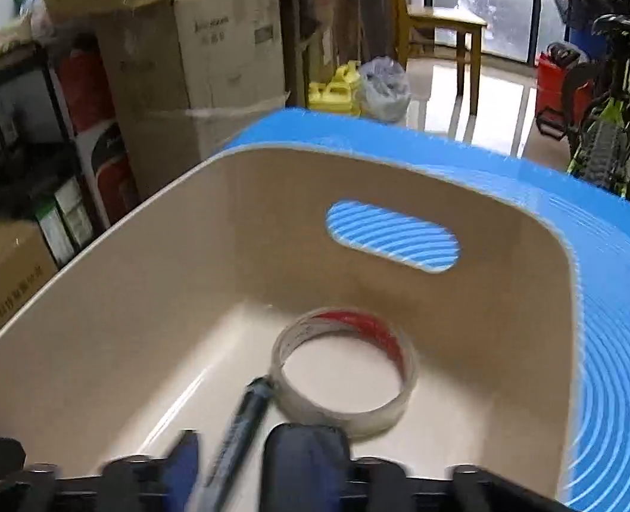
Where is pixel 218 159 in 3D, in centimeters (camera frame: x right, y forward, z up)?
(-5.3, 24.6, 5.6)

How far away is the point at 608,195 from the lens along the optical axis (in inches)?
18.46

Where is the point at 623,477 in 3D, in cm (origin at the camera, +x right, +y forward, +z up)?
(20.4, 20.8, -12.5)

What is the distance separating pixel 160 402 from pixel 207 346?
5.0cm

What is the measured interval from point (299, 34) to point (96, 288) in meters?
1.182

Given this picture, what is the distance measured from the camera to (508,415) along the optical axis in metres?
0.200

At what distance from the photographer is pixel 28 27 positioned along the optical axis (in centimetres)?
71.7

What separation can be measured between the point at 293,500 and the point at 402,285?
5.59 inches

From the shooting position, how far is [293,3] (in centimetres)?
107.3

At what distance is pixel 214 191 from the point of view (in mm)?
252

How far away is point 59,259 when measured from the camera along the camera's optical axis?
97.6 cm

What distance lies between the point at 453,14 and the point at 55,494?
2.087 metres

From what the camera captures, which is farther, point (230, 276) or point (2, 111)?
point (2, 111)

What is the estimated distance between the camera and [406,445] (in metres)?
0.231

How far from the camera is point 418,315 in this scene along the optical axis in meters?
0.272

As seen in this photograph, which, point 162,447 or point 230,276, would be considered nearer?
point 162,447

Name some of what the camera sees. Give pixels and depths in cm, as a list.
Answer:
- bin (121,303): 20.7 cm
- tape roll (344,374): 26.9 cm
- marker (234,446): 22.7 cm

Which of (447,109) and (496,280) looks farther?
(447,109)
